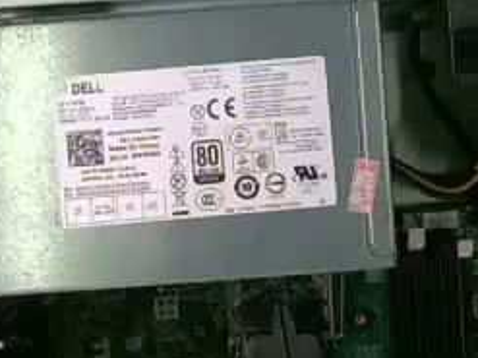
I'm curious how wide the white label at (206, 140) is. [cm] 4
How far back from the lens is the white label at (206, 140)? [cm] 21
Measure longest side of the white label at (206, 140). [cm] 8
